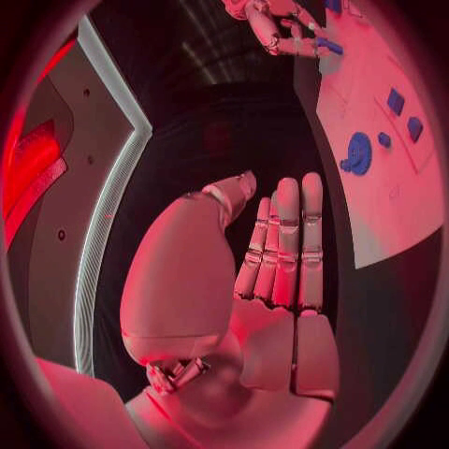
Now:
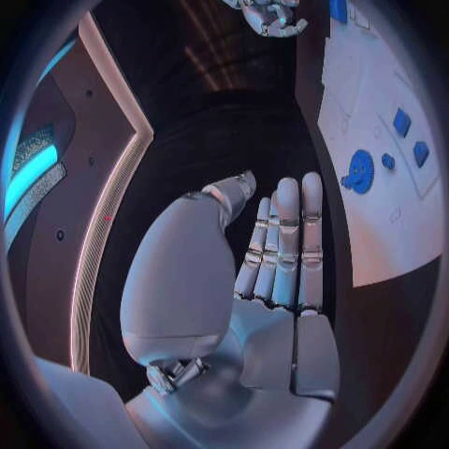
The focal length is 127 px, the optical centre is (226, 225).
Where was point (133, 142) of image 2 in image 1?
[131, 139]
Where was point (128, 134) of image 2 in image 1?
[127, 131]
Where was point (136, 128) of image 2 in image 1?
[134, 125]
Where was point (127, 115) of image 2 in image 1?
[125, 113]
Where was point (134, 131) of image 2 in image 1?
[132, 128]
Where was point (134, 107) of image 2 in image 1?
[132, 104]
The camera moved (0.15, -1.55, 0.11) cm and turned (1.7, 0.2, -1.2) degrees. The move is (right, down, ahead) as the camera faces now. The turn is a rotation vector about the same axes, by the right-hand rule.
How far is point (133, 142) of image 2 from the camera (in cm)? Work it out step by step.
Match in image 1: (131, 139)
Lens distortion: too large to triangulate
Estimated depth ≈ 124.4 cm
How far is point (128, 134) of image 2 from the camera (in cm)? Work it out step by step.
Match in image 1: (127, 131)
Lens distortion: too large to triangulate
Estimated depth ≈ 121.0 cm
